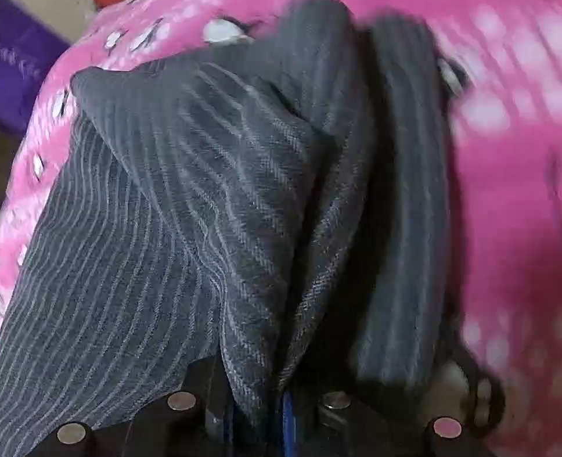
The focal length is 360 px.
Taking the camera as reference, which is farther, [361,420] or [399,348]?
[399,348]

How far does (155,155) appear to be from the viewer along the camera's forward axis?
0.452 ft

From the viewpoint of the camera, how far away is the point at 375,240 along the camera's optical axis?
0.337 ft

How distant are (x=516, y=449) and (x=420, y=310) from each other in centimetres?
6.1

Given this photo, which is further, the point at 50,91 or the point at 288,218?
the point at 50,91

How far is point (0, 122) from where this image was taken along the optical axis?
64.2 centimetres

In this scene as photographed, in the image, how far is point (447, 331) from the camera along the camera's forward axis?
11.0cm

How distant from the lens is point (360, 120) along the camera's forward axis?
0.097 meters

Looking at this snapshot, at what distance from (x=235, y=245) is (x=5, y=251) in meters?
0.528

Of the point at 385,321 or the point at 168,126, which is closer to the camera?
the point at 385,321

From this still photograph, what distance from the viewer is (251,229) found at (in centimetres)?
8.3

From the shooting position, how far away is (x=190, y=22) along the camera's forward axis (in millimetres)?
226

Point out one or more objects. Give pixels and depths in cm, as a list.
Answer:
- purple bag (2,60): 55.5 cm

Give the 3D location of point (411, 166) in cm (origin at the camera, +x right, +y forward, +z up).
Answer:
(4.0, 10.4, 1.9)

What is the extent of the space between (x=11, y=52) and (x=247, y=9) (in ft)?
2.396

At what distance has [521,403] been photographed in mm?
86

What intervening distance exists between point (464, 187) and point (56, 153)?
44.4cm

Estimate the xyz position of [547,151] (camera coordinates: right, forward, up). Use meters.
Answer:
(0.099, 0.103, 0.029)
